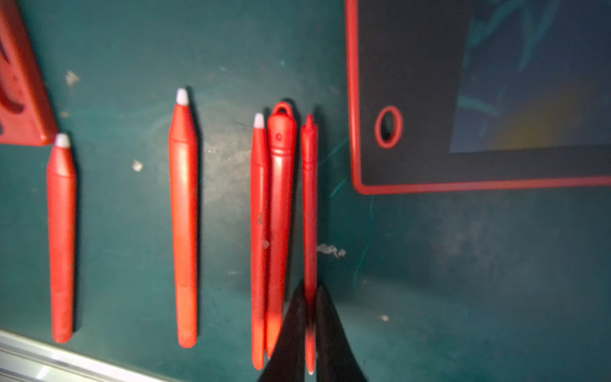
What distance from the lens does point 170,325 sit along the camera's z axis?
0.362ft

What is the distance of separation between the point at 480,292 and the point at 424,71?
0.283 feet

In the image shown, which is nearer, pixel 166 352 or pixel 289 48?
pixel 289 48

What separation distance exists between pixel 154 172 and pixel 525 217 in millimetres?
136

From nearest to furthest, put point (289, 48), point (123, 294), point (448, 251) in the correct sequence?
point (289, 48) → point (448, 251) → point (123, 294)

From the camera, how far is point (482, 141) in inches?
2.68

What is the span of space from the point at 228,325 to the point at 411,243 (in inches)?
3.73

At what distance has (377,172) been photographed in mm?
73

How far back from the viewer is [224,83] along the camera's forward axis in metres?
0.068

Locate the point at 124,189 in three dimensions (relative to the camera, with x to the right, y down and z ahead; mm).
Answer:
(-71, 4, 84)

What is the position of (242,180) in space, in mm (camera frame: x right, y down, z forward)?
(-23, 0, 79)

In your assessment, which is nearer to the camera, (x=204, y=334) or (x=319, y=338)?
(x=319, y=338)

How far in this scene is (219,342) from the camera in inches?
4.44

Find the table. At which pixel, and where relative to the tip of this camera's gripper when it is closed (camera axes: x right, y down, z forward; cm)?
(462, 264), offset (6.2, -1.9, -1.0)

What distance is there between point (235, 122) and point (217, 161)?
0.015m

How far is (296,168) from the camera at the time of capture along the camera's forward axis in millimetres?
76

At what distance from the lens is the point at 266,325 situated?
100mm

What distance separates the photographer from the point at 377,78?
64 millimetres
